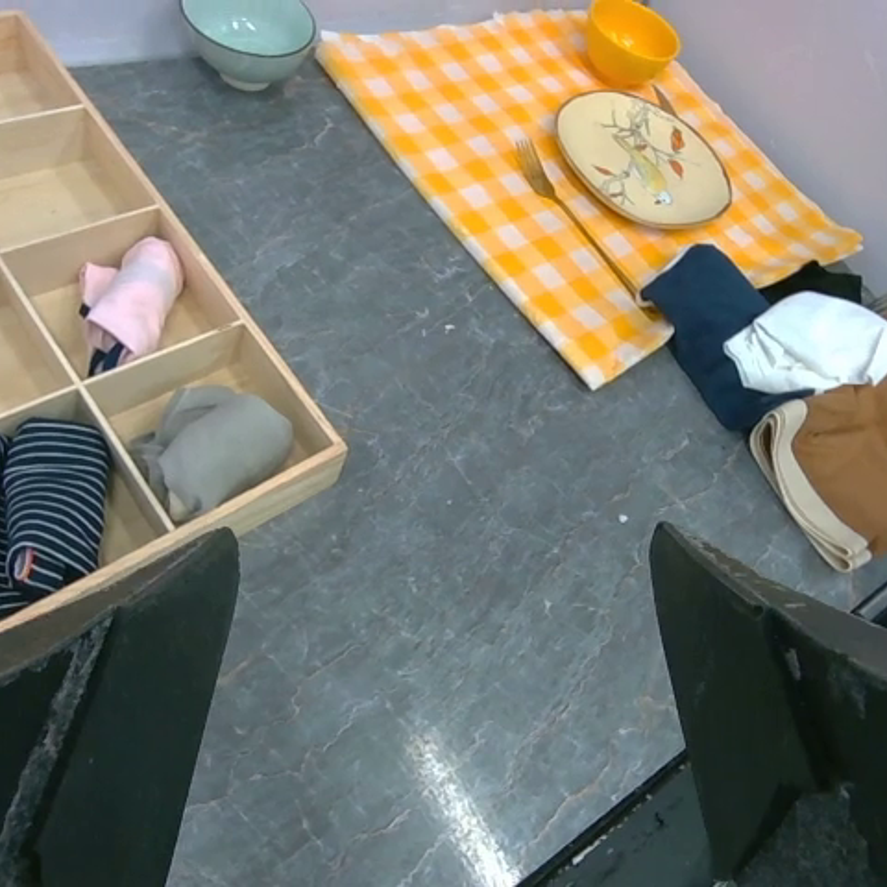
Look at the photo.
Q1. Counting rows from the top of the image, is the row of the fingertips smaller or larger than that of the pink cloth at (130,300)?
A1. Larger

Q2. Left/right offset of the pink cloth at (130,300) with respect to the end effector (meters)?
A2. left by 0.201

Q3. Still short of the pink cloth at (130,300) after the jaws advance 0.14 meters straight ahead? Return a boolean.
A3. True

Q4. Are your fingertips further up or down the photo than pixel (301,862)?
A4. Up

